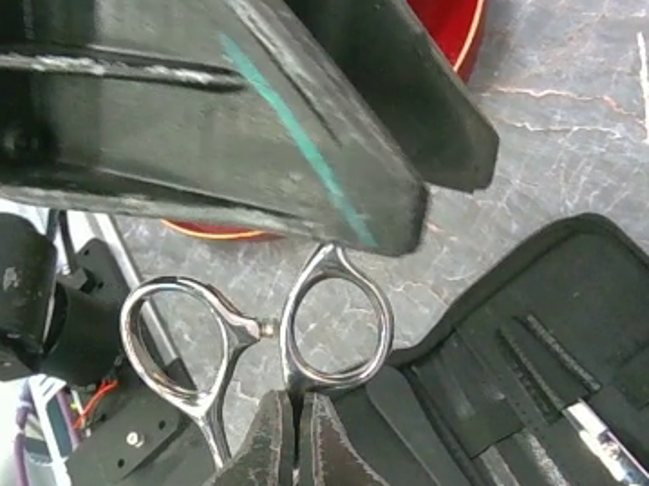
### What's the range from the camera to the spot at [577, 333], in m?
The camera is 0.334 metres from the spot at [577, 333].

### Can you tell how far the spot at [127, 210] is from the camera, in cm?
Roughly 12.5 centimetres from the viewpoint.

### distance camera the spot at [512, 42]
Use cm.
About 43.9 centimetres.

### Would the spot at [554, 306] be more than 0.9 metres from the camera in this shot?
no

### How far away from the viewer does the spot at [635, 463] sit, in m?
It's about 0.293 metres away.

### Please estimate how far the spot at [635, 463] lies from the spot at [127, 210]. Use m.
It comes to 0.257 metres.

